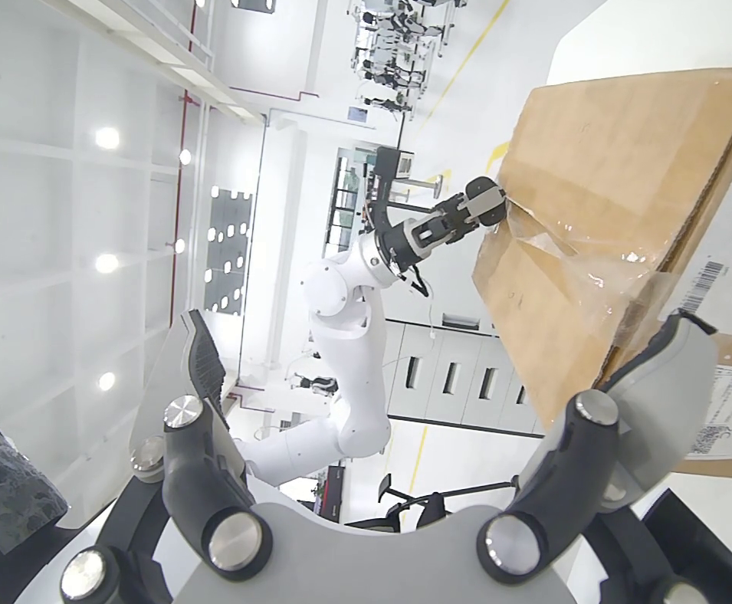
Q1. Could you estimate how far pixel column 360, row 380 is from the camera (centimetres)?
A1. Approx. 54.9 centimetres

Q2. Compute the depth difference, pixel column 20, row 94 minus pixel column 628, row 230. (Unit: centimetres)
A2. Approx. 318.6 centimetres

Q3. closer to camera: pixel column 618, row 107 or pixel column 410, row 227?
A3. Pixel column 618, row 107

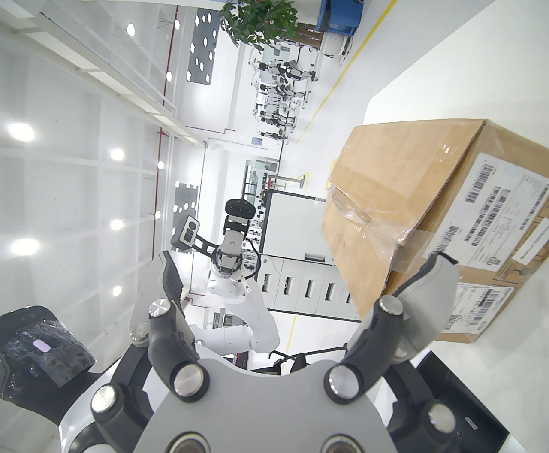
Q4. Could you estimate how far pixel column 47, row 221 is from the camera (centimetres)?
A4. Approx. 327.6 centimetres

Q5. Compute the depth difference, pixel column 245, row 84 minus pixel column 109, row 166. (Unit: centimetres)
A5. Approx. 123.1 centimetres

Q6. closer to camera: pixel column 159, row 179 or pixel column 122, row 143?
A6. Pixel column 122, row 143

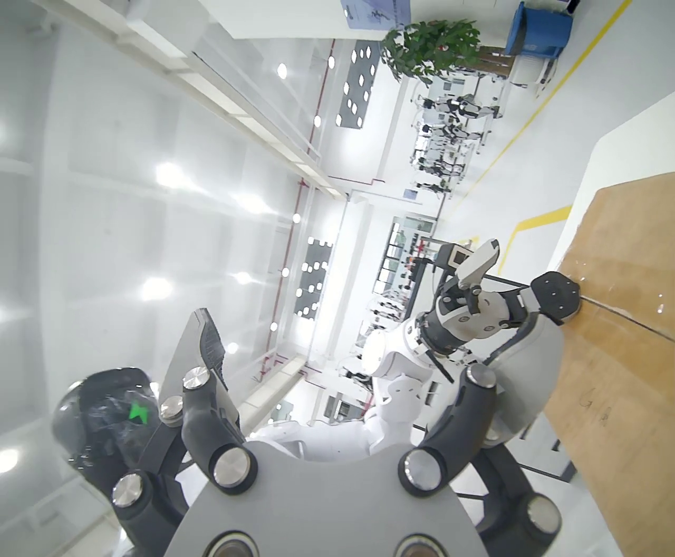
Q7. Could you estimate how far pixel column 483, row 31 is from the camera (centimetres)?
A7. Approx. 231.3 centimetres

Q8. Compute the depth difference, pixel column 203, row 231 minus pixel column 147, row 99. (Unit: centimetres)
A8. Approx. 123.5 centimetres

Q9. closer to camera: pixel column 258, row 180 or pixel column 325, row 250?
A9. Pixel column 258, row 180

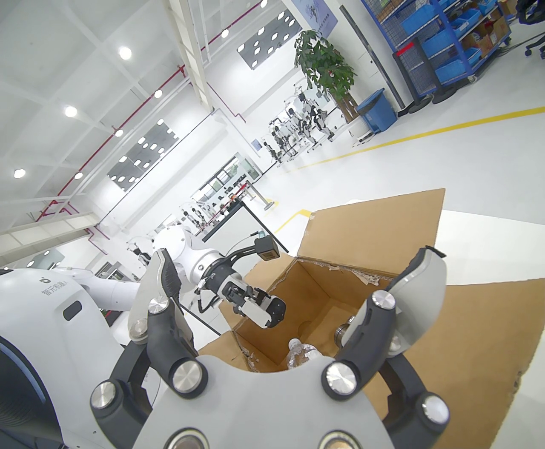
Q10. Could you estimate how far pixel column 92, row 145 is from the camera (centimetres)?
A10. Approx. 495.0 centimetres

Q11. Compute the depth difference, pixel column 165, row 166 minus pixel column 141, row 30. (Unit: centimetres)
A11. Approx. 190.1 centimetres

Q12. closer to camera: pixel column 236, row 140 or pixel column 394, row 228?
A12. Pixel column 394, row 228

